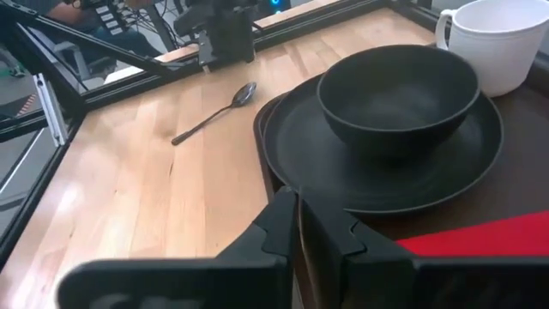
> From the wrist camera's view, which side of the thin handle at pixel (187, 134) faces away from the gripper: left or right?
Left.
> To drop the red napkin at pixel (515, 236) out of the shot soonest, which way should the camera pan, left or right?
Left.
